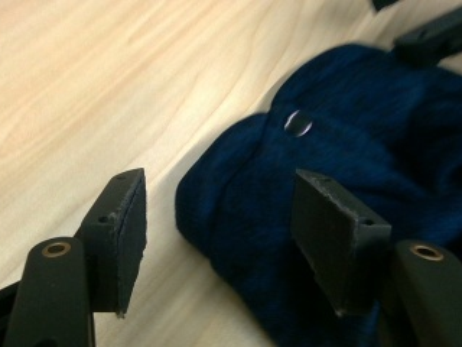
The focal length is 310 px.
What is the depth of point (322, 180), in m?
0.093
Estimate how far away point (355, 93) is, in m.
0.174
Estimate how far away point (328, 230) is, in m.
0.081
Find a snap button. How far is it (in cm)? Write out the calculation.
Position in the image: (298, 123)
Endpoints: (288, 117), (308, 130)
Span in the image = sqrt((308 - 288)**2 + (130 - 117)**2) = 24 px
True span ~ 1.3 cm
Depth = focal length * true span / span in the image = 310 * 1.3 / 24 = 16.8 cm
